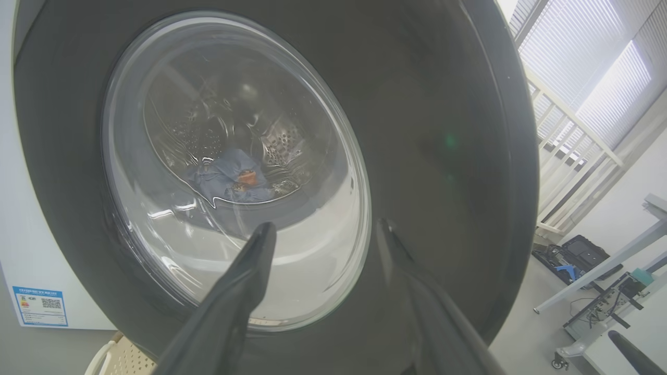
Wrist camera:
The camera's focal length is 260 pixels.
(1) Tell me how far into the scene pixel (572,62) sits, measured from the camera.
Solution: About 106 centimeters
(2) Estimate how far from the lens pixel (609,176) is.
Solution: About 144 centimeters
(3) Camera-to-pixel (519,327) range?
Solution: About 90 centimeters
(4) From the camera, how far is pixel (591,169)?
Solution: About 140 centimeters
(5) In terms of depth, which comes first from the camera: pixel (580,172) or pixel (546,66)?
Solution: Pixel (546,66)
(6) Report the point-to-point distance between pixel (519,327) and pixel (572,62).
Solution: About 114 centimeters
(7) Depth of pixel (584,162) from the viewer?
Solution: About 138 centimeters
